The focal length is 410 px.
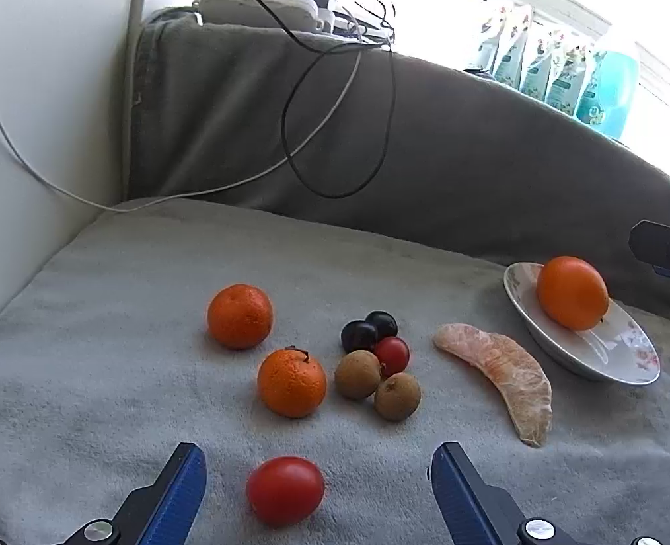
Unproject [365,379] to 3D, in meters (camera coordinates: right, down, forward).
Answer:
(0.017, 0.059, 0.220)

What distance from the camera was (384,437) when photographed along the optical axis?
203mm

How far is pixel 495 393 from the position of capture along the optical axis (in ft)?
0.826

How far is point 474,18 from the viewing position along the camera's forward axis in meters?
0.705

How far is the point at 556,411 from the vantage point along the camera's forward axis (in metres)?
0.249

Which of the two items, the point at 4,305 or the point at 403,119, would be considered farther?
the point at 403,119

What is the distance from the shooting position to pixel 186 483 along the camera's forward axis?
3.56 inches

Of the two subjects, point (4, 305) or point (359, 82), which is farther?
point (359, 82)

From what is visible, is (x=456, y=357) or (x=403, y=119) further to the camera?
(x=403, y=119)

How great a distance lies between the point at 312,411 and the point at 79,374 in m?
0.133

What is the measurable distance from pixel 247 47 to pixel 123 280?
0.249m

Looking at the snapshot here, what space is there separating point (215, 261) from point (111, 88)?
22.0 centimetres

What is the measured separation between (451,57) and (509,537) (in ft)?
2.904

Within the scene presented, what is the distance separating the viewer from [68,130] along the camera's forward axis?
28.0 centimetres

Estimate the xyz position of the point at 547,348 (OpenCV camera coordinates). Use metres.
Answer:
(0.171, 0.055, 0.290)

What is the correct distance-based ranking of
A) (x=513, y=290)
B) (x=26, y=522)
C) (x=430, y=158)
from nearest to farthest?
(x=26, y=522), (x=513, y=290), (x=430, y=158)

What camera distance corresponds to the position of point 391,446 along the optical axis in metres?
0.197

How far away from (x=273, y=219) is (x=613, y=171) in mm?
408

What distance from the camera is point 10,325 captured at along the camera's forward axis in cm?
20.8

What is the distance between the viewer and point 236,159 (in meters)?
0.407

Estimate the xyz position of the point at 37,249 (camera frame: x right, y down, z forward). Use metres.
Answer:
(-0.236, -0.029, 0.265)

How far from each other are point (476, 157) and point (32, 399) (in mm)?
436

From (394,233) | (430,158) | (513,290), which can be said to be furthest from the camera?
(394,233)
